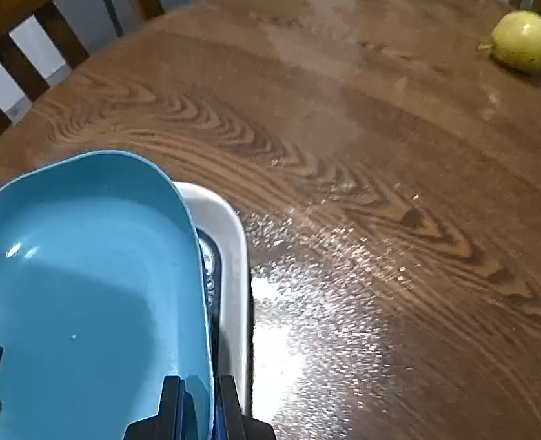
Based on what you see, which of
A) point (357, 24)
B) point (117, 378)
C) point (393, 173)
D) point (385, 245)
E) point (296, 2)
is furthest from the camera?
point (296, 2)

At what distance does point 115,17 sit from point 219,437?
1.449 meters

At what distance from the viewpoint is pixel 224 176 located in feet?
0.743

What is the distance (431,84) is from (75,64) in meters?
0.380

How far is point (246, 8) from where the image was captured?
0.353m

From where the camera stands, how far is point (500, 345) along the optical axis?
0.550 feet

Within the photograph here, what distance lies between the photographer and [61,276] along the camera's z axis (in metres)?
0.154

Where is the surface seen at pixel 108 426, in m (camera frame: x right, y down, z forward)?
(-0.057, 0.074, 0.121)

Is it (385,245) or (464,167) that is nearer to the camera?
(385,245)

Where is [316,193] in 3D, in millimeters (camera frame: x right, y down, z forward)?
(25, -15, 218)

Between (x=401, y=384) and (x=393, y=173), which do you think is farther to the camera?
(x=393, y=173)

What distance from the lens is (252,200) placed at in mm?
217

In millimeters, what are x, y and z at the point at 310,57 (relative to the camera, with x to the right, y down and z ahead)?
(35, -128, 296)

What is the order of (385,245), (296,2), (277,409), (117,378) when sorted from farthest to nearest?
(296,2)
(385,245)
(277,409)
(117,378)

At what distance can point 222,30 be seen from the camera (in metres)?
0.328

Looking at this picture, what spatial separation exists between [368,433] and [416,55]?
0.286 metres

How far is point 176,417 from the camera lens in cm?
9.0

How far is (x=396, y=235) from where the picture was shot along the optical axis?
20.3 centimetres

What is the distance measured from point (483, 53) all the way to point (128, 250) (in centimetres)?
35.2

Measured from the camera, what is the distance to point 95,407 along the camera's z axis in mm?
125

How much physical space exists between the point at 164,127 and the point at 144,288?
138 mm

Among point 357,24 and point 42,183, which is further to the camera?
point 357,24

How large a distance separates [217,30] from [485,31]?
273 mm
